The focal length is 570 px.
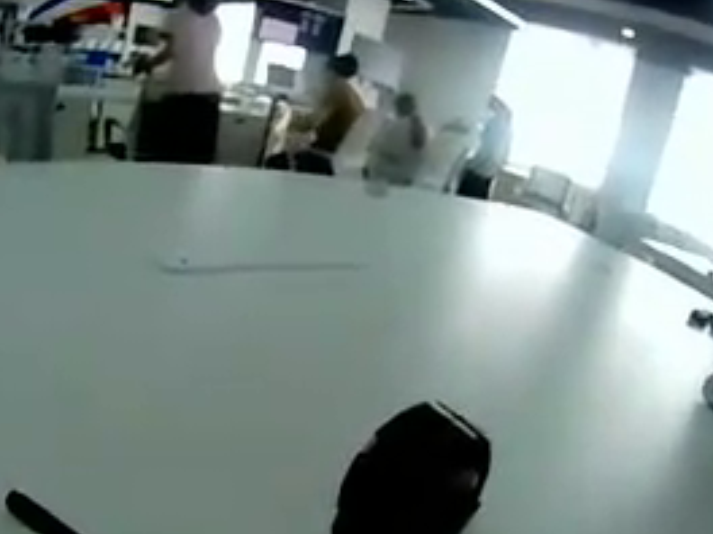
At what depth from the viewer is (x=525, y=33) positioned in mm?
6165

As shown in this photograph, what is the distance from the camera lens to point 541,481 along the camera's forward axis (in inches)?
15.58

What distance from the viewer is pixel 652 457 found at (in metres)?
0.483

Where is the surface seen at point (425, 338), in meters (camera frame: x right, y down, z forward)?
(0.073, 0.074, 0.601)

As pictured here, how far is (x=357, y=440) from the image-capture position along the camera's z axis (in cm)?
38.6

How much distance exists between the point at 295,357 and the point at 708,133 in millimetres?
5591

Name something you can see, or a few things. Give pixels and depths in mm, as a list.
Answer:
- tape measure [411,492]: 261 mm

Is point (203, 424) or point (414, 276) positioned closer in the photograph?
point (203, 424)

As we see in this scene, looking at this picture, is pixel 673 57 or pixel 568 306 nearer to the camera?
pixel 568 306

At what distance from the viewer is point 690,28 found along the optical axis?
4.745m

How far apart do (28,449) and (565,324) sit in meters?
0.722

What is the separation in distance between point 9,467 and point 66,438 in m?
0.045

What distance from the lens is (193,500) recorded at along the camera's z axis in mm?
287

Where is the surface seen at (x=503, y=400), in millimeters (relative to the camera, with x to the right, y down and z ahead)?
(138, 119, 507)

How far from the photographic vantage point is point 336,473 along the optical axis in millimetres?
346

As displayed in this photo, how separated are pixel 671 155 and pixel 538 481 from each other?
5.563 m

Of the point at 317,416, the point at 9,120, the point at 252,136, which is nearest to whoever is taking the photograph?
the point at 317,416

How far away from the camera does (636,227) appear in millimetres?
5071
